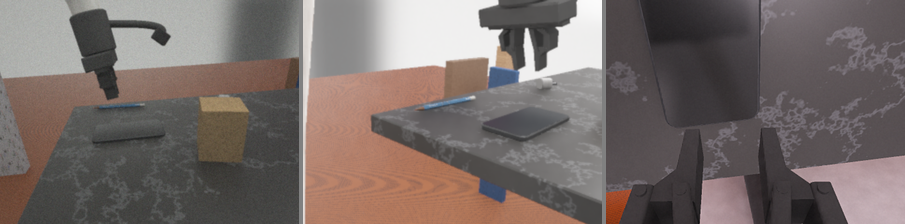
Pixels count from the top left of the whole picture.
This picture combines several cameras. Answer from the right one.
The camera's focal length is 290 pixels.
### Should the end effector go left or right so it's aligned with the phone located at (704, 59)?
left

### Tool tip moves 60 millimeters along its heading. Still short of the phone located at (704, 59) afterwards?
yes

